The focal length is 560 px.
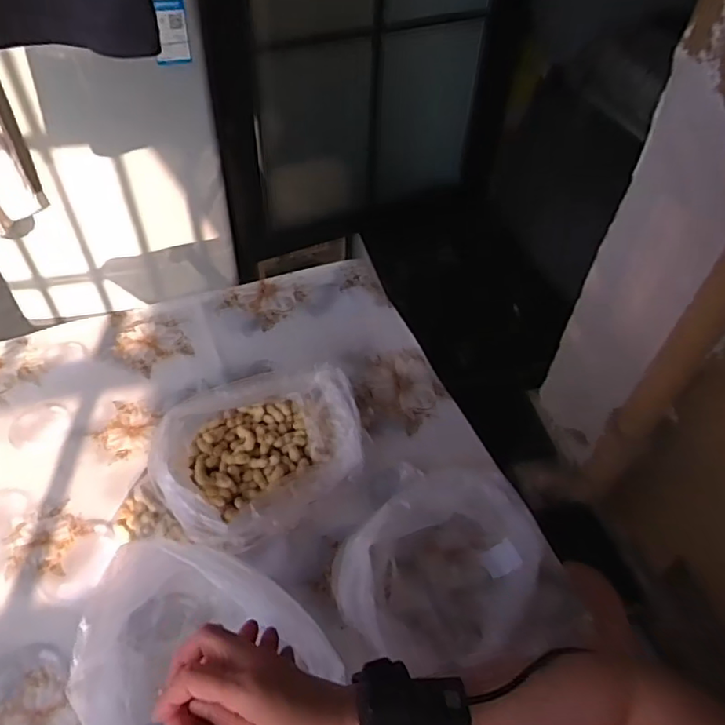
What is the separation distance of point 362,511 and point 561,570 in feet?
0.720

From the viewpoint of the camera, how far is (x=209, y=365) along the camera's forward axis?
29.99 inches

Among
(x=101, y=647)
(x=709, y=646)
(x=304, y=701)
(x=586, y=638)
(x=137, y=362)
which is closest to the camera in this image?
(x=304, y=701)

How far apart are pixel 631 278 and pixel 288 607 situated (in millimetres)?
739

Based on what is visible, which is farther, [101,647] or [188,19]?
[188,19]

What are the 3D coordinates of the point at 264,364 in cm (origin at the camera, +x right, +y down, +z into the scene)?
(-13.6, 0.3, 77.0)

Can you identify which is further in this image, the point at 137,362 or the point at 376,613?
the point at 137,362

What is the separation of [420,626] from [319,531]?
0.452 ft

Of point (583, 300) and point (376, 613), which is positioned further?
point (583, 300)

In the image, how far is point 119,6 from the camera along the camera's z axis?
1.412 ft

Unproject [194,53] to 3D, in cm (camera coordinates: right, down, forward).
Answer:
(-32.2, -59.3, 107.2)

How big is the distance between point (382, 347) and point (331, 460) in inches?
8.40

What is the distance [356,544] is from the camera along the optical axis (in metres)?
0.518

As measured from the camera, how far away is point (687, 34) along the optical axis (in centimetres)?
74.9

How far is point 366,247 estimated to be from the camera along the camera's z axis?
5.464ft

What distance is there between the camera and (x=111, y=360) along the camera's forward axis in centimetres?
76.0

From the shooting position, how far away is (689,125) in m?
0.763

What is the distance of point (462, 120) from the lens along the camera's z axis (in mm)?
1566

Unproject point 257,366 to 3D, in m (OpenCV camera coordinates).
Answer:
(-0.144, 0.006, 0.768)

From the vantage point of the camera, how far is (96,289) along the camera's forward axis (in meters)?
1.351

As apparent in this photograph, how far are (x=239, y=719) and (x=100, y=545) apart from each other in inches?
11.54

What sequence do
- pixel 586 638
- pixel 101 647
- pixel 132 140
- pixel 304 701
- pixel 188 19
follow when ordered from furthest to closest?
pixel 132 140, pixel 188 19, pixel 586 638, pixel 101 647, pixel 304 701

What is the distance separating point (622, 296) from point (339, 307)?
481mm
